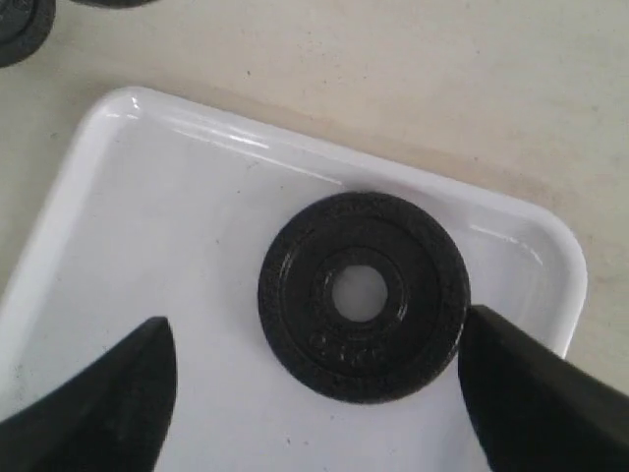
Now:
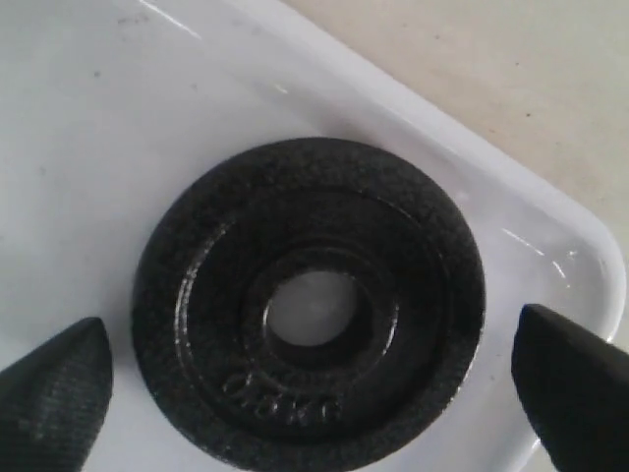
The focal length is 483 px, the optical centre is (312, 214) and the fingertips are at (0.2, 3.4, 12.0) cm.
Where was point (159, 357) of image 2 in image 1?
[271, 321]
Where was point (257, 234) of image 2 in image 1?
[314, 244]
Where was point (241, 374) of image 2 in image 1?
[319, 333]
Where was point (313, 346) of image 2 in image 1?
[364, 320]
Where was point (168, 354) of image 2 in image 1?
[275, 319]
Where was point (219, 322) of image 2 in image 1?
[302, 301]
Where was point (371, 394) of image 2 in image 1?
[400, 341]
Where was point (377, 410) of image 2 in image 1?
[407, 351]
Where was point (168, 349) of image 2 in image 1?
[275, 316]
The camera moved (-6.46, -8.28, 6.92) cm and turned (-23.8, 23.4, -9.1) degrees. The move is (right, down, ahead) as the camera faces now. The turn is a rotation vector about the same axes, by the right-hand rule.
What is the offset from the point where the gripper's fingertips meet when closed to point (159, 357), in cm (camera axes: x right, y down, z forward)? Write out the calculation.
In image 1: (271, 321)
Lens distortion: small
Corrected for the turn = (271, 321) rotated by (23.8, -23.4, 9.1) degrees = (48, 89)
Parallax in y = 89 − 357 = -268 px
Pixels from centre = 89 − 214 = -125 px
Depth = (focal length × move down − pixels from centre × move ahead) ÷ parallax = (483 × (-8.28) − (-125) × 6.92) ÷ (-268) = (-3999.24 − (-865)) ÷ (-268) = -3134.24 ÷ (-268) = 11.7 cm
Right of the camera = (x − centre x) × depth ÷ focal length = (159 − 312) × 11.7 ÷ 483 = -3.7 cm
Down from the camera = (y − centre y) × depth ÷ focal length = (357 − 214) × 11.7 ÷ 483 = 3.5 cm
From the fingertips = (right, down, depth) − fingertips = (-3.7, 3.5, 11.7) − (0.2, 3.4, 12.0) = (-3.9, 0.1, -0.3) cm
Between the fingers? maybe
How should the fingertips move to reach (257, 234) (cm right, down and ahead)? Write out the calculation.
In image 1: (314, 244)
Lens distortion: small
Corrected for the turn = (314, 244) rotated by (23.8, -23.4, 9.1) degrees = (108, 9)
Parallax in y = 9 − 234 = -225 px
Pixels from centre = 9 − 214 = -205 px
Depth = (focal length × move down − pixels from centre × move ahead) ÷ parallax = (483 × (-8.28) − (-205) × 6.92) ÷ (-225) = (-3999.24 − (-1418.6)) ÷ (-225) = -2580.64 ÷ (-225) = 11.5 cm
Right of the camera = (x − centre x) × depth ÷ focal length = (257 − 312) × 11.5 ÷ 483 = -1.3 cm
Down from the camera = (y − centre y) × depth ÷ focal length = (234 − 214) × 11.5 ÷ 483 = 0.5 cm
From the fingertips = (right, down, depth) − fingertips = (-1.3, 0.5, 11.5) − (0.2, 3.4, 12.0) = (-1.5, -2.9, -0.5) cm
Between the fingers? no
